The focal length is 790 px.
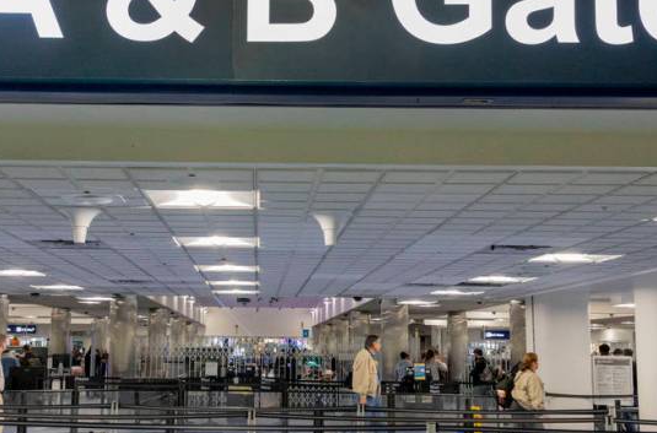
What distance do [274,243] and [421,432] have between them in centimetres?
719

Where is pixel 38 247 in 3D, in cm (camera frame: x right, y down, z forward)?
(-408, 43, 1079)

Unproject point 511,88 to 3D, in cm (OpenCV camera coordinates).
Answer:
(58, -41, 262)

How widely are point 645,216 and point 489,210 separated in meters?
1.58

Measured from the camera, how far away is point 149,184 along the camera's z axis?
6381mm

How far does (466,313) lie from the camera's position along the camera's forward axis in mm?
37448

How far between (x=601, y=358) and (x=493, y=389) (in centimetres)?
243

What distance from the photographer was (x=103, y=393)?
749 inches

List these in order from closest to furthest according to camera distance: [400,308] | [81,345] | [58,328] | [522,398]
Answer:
[522,398] → [400,308] → [58,328] → [81,345]

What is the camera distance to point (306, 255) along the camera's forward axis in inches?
499

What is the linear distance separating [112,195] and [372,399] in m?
10.7

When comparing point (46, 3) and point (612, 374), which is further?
point (612, 374)

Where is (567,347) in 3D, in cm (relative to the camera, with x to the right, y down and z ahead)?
(542, 301, 1840)

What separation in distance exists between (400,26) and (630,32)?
722mm

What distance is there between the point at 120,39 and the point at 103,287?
1760cm

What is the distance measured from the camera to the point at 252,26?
258cm

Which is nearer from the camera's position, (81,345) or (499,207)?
(499,207)

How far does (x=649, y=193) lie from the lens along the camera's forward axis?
21.9ft

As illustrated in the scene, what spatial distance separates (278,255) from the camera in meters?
12.9

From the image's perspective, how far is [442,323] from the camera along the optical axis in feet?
160

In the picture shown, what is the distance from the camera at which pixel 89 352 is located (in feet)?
123

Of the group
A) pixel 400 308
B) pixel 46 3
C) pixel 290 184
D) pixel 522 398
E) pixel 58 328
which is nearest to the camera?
pixel 46 3

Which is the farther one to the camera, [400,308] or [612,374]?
[400,308]
